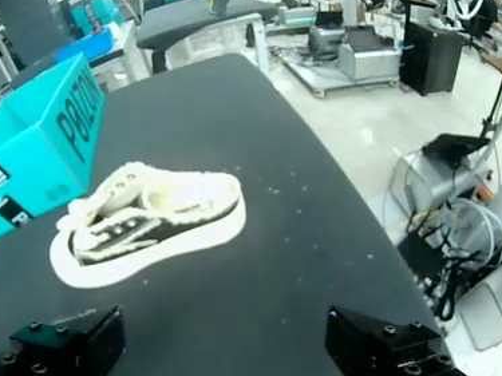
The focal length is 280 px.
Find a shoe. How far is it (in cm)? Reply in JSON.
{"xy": [146, 226], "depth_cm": 27.4}
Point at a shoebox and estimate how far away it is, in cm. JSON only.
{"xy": [30, 159], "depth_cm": 36.2}
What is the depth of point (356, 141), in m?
1.439
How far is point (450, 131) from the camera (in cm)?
135.5
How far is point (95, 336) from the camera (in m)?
0.078
